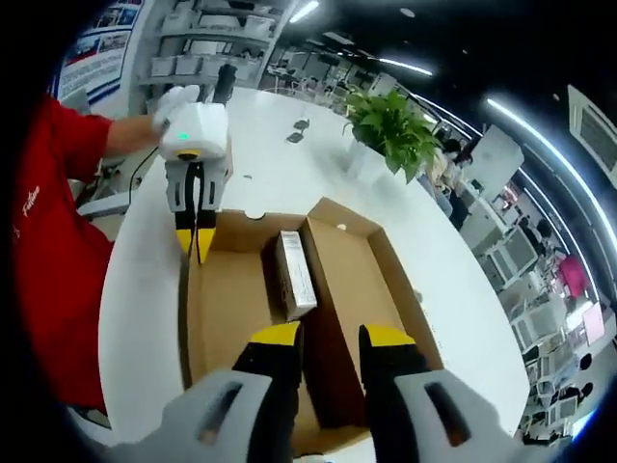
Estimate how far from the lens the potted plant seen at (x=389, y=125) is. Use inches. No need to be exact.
21 in

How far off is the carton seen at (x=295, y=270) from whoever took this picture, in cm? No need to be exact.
26 cm

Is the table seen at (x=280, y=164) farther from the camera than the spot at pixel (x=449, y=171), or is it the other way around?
the spot at pixel (x=449, y=171)

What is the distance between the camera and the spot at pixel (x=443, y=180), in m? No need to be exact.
2.36 m

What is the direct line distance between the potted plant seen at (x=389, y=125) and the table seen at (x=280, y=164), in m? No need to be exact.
0.35 m

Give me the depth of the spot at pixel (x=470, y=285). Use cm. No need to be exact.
59 cm

